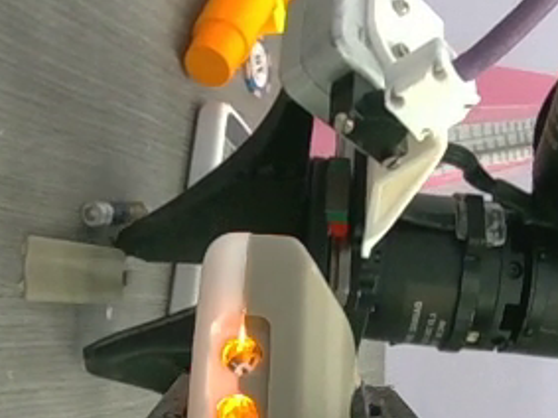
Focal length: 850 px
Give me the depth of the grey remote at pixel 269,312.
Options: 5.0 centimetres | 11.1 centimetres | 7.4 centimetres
11.1 centimetres
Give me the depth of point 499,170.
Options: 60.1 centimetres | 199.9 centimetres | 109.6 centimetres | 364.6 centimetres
60.1 centimetres
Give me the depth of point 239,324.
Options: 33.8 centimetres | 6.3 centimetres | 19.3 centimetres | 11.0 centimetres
11.0 centimetres
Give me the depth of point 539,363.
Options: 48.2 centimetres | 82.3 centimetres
82.3 centimetres
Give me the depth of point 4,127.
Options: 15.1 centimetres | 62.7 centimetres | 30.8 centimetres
30.8 centimetres
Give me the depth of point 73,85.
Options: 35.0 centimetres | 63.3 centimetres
35.0 centimetres
